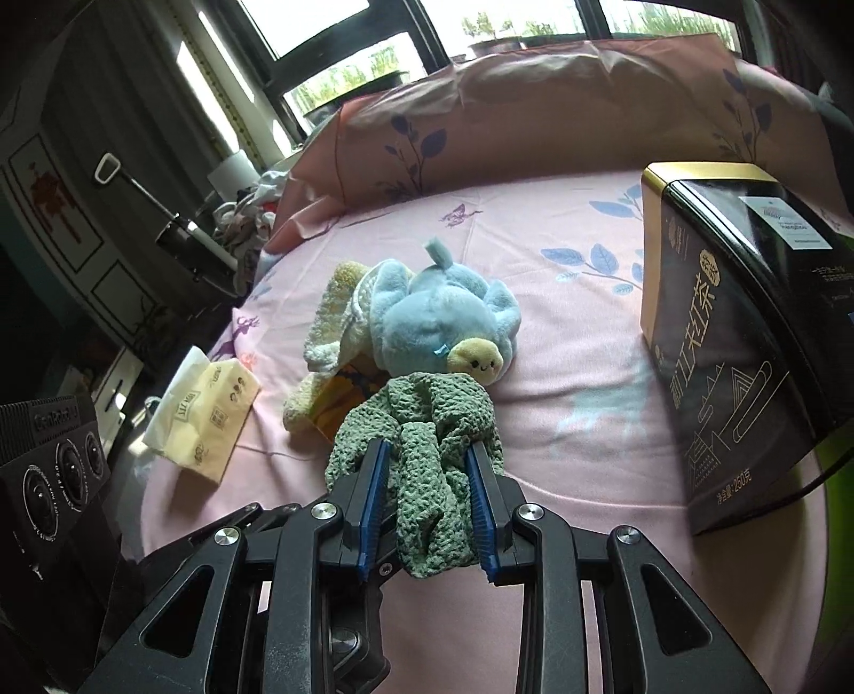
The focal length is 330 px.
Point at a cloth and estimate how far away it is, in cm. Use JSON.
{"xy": [431, 427], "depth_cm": 11.9}
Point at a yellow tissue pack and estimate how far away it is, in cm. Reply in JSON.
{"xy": [203, 410], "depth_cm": 25.9}
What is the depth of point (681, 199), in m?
0.092
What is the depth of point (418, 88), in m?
0.437
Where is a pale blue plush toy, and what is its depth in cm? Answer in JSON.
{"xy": [440, 321], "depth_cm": 16.4}
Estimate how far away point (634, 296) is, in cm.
21.9
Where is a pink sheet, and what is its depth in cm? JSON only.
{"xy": [579, 401], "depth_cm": 18.9}
